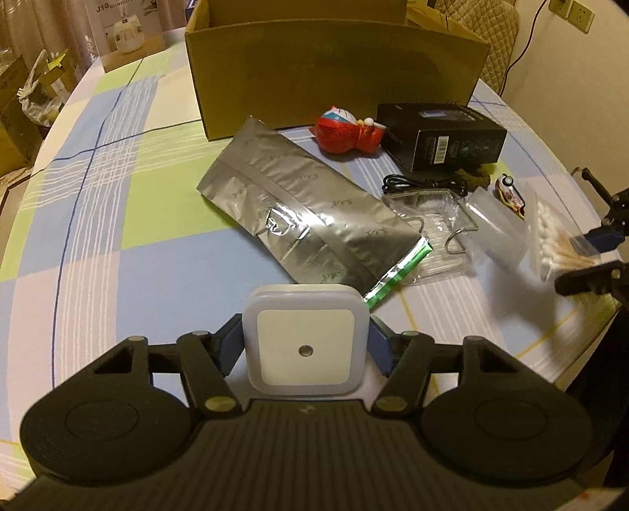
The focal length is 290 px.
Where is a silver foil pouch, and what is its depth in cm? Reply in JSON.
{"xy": [303, 212], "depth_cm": 19.4}
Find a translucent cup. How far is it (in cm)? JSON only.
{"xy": [495, 232], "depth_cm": 21.5}
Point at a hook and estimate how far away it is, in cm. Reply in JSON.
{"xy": [436, 236], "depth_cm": 23.3}
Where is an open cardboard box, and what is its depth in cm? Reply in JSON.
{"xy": [334, 67], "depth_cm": 24.4}
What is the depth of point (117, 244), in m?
0.221
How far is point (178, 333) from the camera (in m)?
0.188
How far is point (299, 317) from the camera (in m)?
0.144
